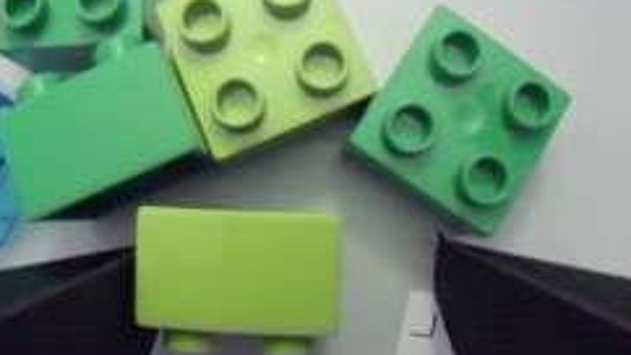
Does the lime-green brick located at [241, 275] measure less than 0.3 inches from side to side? No.
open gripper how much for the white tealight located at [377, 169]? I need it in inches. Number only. No white tealight in view.
